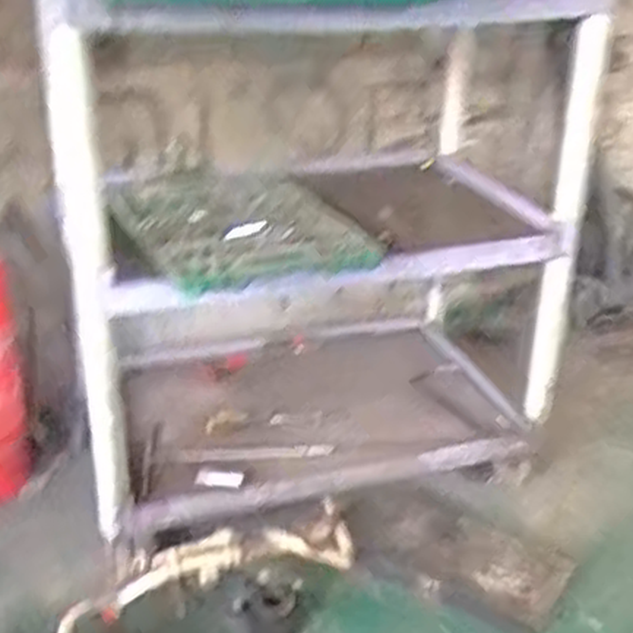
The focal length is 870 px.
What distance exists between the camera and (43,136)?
1411 millimetres

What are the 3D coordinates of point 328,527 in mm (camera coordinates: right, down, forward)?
(17, 302, 1255)

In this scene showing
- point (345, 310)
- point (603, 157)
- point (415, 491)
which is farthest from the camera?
point (603, 157)

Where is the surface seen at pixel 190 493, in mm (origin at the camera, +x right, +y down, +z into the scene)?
(-176, 248, 1232)

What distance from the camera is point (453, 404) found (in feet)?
4.766

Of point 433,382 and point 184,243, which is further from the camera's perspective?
point 433,382

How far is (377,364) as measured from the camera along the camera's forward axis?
5.003 ft

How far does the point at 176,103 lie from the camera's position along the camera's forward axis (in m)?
1.498

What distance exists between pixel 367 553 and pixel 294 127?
776 mm

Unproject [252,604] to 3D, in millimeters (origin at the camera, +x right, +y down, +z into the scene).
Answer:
(-85, 383, 1167)

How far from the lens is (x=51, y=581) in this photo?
123.9cm

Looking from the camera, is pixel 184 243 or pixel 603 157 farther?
pixel 603 157

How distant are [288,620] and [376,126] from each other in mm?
909

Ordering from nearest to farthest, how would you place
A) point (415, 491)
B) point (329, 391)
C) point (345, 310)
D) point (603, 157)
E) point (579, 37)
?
point (579, 37), point (415, 491), point (329, 391), point (345, 310), point (603, 157)

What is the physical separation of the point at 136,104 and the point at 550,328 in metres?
0.774

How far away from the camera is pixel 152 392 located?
1.440 meters

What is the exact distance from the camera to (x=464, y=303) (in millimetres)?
1942

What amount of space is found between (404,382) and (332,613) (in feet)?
1.506

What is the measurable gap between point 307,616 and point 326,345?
1.868 ft

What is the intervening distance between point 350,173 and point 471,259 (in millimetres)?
330

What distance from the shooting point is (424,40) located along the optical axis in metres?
1.554

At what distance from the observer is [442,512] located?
1306 mm

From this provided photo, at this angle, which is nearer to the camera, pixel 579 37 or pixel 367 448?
pixel 579 37
